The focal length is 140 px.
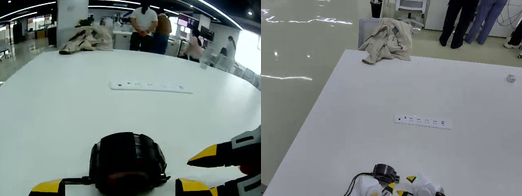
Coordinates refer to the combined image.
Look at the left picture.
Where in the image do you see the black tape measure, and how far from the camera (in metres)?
[127, 165], 0.115 metres

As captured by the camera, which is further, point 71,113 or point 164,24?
point 164,24

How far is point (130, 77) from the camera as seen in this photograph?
49.4cm

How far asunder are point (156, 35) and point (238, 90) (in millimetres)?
2347

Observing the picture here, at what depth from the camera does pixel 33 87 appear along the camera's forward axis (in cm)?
35.6

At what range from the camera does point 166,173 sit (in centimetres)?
18.8

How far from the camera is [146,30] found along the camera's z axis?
2388 mm

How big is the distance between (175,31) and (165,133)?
13.236 feet

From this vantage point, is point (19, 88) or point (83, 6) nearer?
point (19, 88)

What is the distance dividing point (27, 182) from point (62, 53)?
0.773 meters

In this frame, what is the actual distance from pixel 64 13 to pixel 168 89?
5.635 meters

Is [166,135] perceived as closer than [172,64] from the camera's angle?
Yes

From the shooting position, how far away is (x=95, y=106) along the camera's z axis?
1.037ft

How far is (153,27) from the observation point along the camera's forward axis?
2.381m

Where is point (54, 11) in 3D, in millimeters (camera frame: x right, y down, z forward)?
(-3197, -3906, 4271)

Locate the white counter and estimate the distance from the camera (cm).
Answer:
(57,99), 31.7 cm

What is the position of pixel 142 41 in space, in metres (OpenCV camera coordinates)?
(0.241, -1.173, 2.635)

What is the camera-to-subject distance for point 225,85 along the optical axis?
2.296ft

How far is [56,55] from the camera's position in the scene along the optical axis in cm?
70.2
